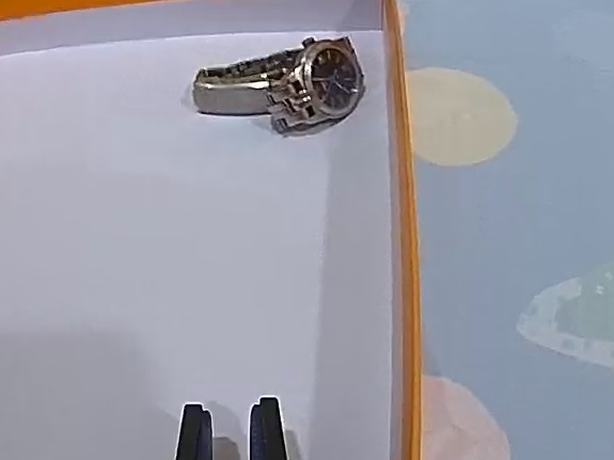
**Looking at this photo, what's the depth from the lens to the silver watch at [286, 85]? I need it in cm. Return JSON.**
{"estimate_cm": 19.1}

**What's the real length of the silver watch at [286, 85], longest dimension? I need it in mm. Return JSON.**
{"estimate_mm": 52}

